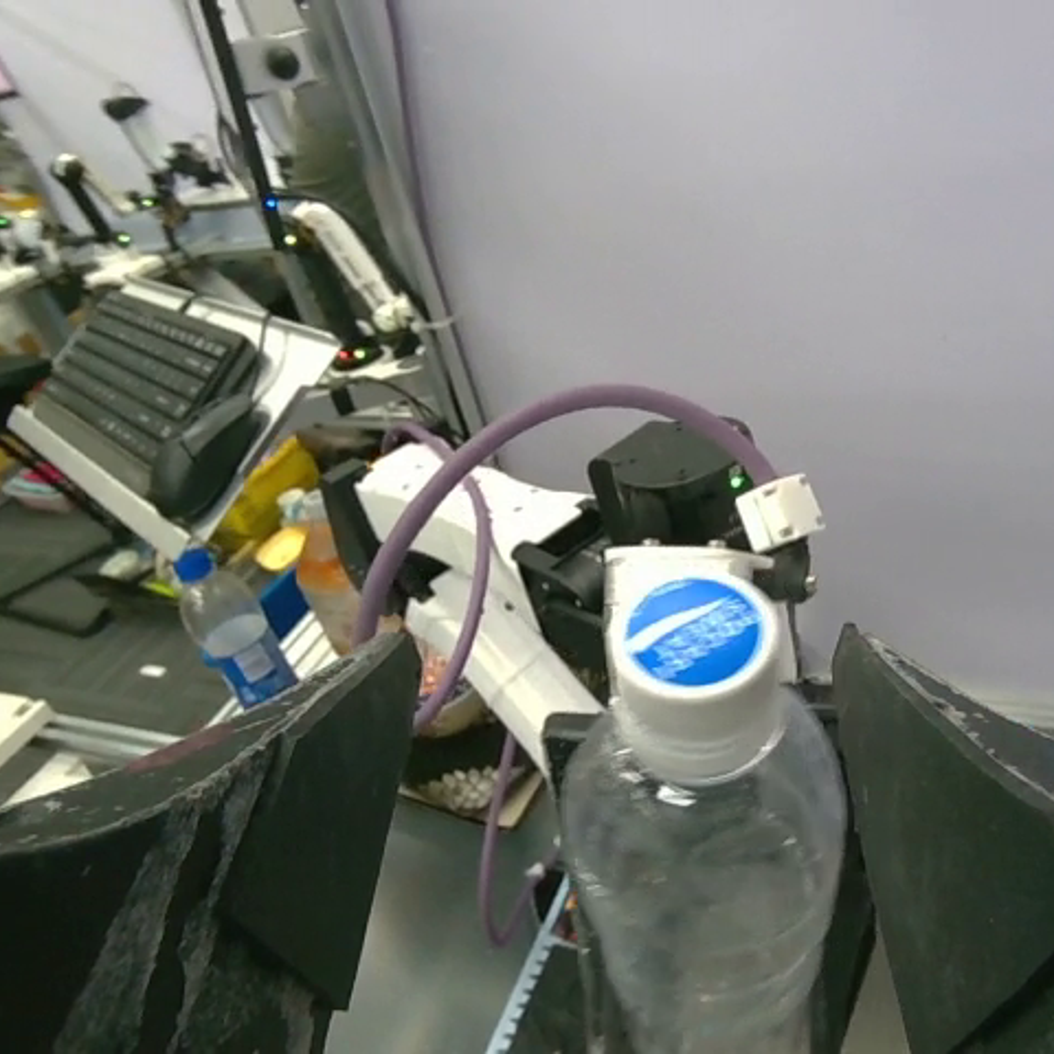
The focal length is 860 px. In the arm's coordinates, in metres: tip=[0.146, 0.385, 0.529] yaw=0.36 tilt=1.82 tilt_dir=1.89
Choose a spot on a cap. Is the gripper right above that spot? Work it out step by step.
Cap: at (692, 637)
Spot straight below the gripper: (637, 703)
Offset right in the image ≈ 0.012 m
Offset up in the image ≈ 0.003 m
Image right, in the arm's axes = (cos(yaw), sin(yaw)) = (cos(0.36), sin(0.36)) = (0.936, 0.352)
Image up, in the arm's axes = (-sin(yaw), cos(yaw)) = (-0.352, 0.936)
Move = offset right × image right + offset up × image up = 0.012 × (0.936, 0.352) + 0.003 × (-0.352, 0.936) = (0.010, 0.007) m
Goal = tip + move = (0.146, 0.385) + (0.010, 0.007) = (0.156, 0.392) m
Length of the move = √(0.010² + 0.007²) = 0.012 m
Lined up (within 0.02 m)? 0.012 < 0.02, so yes
